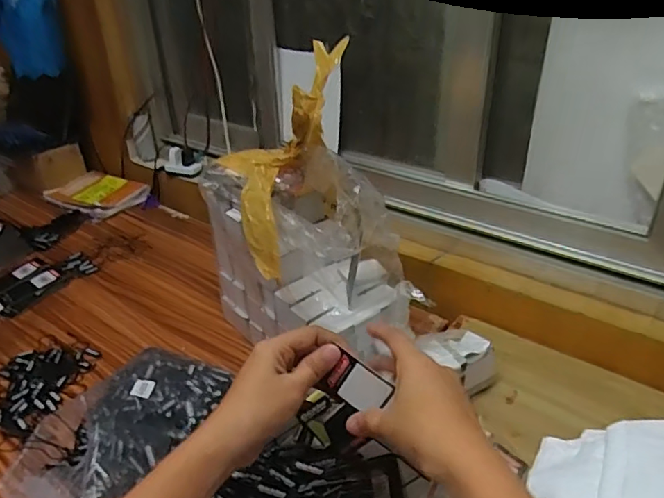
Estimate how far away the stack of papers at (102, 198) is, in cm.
123.3
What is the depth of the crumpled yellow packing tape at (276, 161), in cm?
58.4
